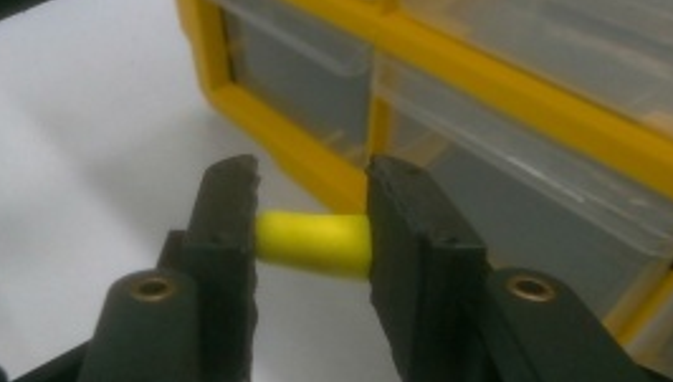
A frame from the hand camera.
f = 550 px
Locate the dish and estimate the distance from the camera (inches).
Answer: I can't spot any dish.
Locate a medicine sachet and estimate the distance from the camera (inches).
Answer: I can't answer that: there isn't a medicine sachet in the photo.
At which pixel can you see the small yellow cylinder, and how far away, in inches?
Answer: (312, 241), 3.3 inches
Estimate how far from the lens the spot at (603, 3) is. (in inches)
Answer: 6.2 inches.
